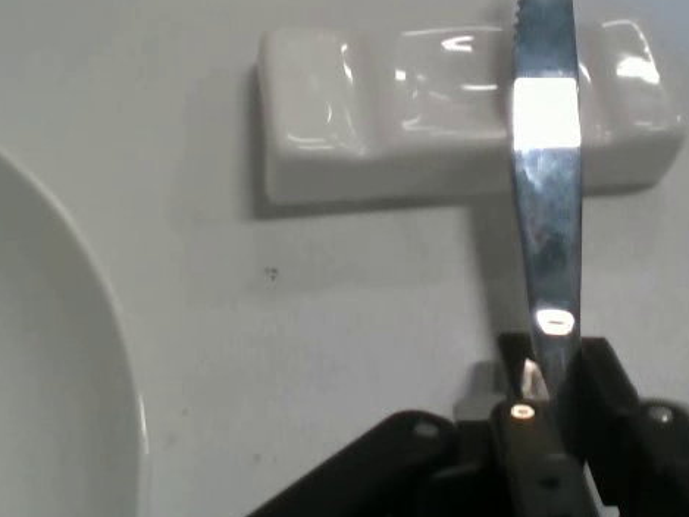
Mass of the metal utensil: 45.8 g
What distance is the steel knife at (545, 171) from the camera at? 18.8 centimeters
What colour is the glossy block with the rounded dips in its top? The glossy block is white.
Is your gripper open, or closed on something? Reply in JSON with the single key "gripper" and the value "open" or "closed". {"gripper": "closed"}
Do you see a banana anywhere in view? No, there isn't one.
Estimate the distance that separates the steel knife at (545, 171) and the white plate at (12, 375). 11.7 centimeters
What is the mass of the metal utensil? 45.8 g
